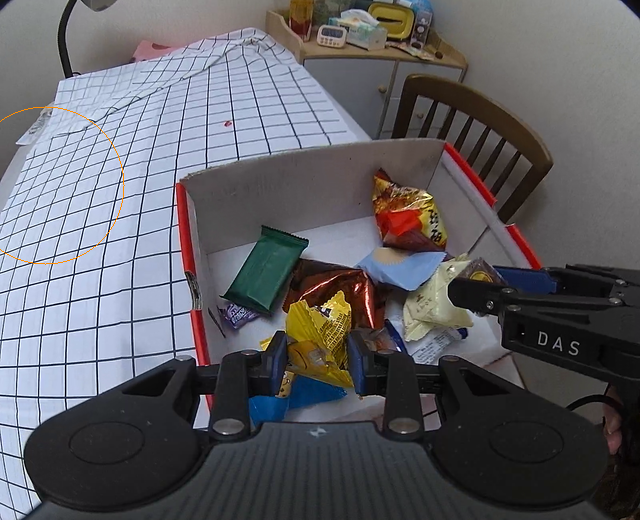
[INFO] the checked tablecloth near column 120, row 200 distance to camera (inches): 13.7
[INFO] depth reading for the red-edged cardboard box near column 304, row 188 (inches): 11.3
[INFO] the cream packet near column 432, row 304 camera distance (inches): 9.7
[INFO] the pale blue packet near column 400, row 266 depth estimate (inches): 10.7
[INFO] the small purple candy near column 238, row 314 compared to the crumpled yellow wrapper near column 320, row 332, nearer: crumpled yellow wrapper
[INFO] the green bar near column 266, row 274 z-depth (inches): 11.0
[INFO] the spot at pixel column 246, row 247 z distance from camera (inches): 12.6
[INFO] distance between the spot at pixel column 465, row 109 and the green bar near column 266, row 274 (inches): 28.2
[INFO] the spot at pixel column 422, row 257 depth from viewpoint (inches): 10.9
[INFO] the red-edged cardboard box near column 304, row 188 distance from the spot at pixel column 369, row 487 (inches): 10.7
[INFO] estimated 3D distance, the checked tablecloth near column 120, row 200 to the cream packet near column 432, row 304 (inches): 16.2
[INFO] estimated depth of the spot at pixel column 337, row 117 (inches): 19.0
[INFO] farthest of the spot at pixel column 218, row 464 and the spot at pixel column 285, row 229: spot at pixel column 285, row 229
